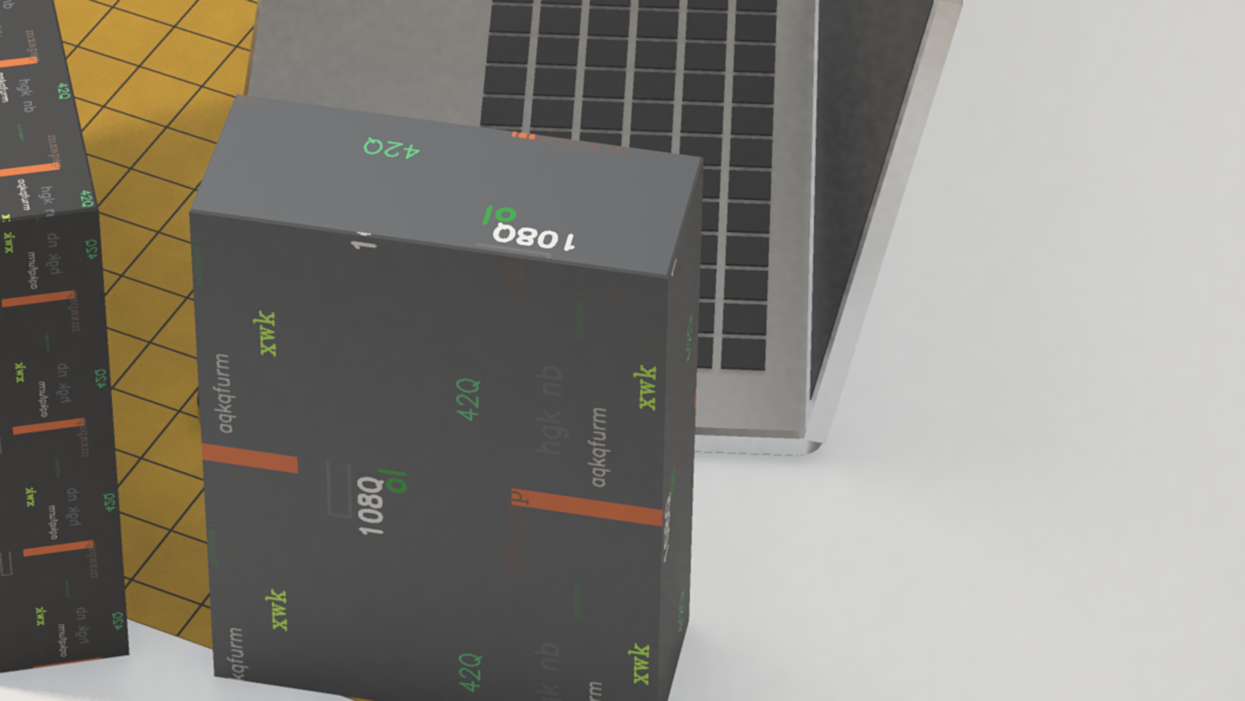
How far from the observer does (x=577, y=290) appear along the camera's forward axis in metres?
1.635

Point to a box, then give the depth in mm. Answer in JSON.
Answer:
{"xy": [445, 406], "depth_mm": 1679}

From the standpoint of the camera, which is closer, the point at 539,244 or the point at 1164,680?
the point at 539,244

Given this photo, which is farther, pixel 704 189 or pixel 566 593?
pixel 704 189

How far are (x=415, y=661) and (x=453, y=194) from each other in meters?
0.187

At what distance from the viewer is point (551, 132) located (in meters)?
1.984

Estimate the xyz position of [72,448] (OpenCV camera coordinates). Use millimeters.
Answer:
(-181, 32, 1722)

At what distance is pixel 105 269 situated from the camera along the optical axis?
1941 millimetres

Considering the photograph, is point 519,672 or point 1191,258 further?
point 1191,258

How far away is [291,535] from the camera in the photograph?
173.1 centimetres

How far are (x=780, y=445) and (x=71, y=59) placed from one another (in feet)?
1.150

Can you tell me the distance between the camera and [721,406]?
73.69 inches

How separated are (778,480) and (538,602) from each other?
0.161 meters

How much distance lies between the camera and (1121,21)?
206.2 cm

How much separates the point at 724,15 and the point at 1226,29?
19.9 centimetres

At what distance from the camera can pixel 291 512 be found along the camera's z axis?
5.657ft

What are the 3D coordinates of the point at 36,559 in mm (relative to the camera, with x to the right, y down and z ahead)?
(-196, 70, 1752)

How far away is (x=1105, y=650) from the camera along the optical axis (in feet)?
5.906
